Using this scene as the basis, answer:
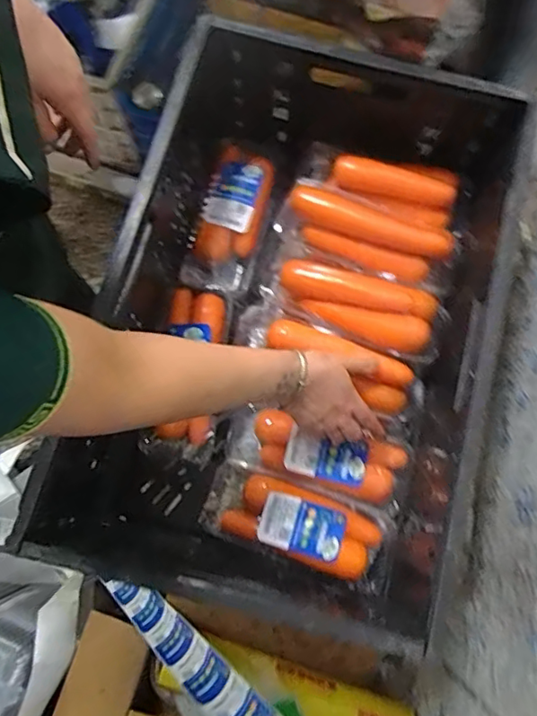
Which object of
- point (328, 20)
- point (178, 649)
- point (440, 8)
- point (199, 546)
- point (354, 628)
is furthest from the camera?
point (178, 649)

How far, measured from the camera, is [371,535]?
0.673 m

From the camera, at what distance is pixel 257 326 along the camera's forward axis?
720 millimetres

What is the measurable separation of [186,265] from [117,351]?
0.382m

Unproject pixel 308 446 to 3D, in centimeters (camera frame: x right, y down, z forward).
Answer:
(5.0, 11.2, 69.4)

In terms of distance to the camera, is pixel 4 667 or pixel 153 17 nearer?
pixel 4 667

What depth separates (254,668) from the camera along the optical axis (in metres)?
0.795

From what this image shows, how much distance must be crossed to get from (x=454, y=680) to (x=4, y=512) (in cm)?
94.1

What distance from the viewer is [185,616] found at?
2.678ft

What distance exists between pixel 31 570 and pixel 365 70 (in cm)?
109.3

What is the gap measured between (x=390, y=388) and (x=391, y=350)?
0.047 metres

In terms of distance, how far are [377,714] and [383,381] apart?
1.620 feet

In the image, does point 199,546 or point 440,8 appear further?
point 199,546

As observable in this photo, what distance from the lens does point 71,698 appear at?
85.9 centimetres

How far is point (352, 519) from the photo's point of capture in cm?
68.2

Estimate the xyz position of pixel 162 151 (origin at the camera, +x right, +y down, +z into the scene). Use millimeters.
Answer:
(-113, -220, 592)

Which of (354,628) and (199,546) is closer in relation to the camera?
(354,628)

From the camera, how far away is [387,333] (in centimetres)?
68.0

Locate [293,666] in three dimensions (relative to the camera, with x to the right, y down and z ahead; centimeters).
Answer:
(3.7, 45.6, 81.6)

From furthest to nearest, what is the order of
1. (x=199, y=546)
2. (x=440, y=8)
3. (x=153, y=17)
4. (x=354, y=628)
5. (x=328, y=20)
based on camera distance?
(x=153, y=17)
(x=199, y=546)
(x=328, y=20)
(x=440, y=8)
(x=354, y=628)

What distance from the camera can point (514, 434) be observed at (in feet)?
2.244

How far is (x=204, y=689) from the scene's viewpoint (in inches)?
27.66

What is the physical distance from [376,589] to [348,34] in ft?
2.152
